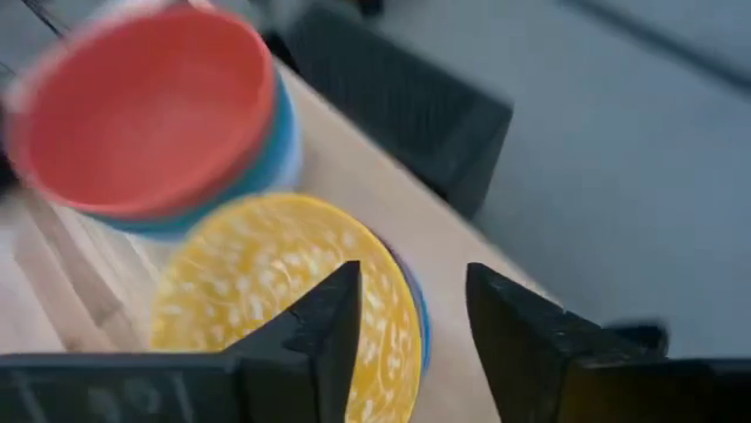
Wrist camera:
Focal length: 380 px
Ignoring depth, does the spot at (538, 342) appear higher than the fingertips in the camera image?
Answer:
no
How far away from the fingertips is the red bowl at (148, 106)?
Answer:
0.247 metres
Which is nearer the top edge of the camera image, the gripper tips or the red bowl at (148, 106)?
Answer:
the red bowl at (148, 106)
